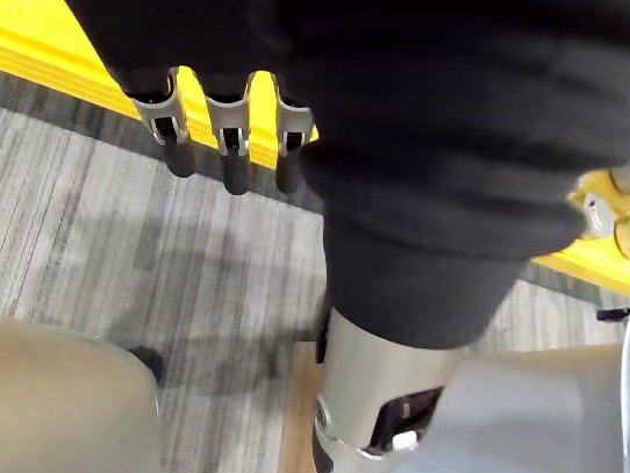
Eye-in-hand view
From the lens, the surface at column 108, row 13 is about 71 millimetres away.
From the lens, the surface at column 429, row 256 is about 67 millimetres away.
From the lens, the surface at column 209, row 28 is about 69 millimetres away.
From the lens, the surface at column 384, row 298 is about 76 millimetres away.
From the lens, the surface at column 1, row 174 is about 489 millimetres away.
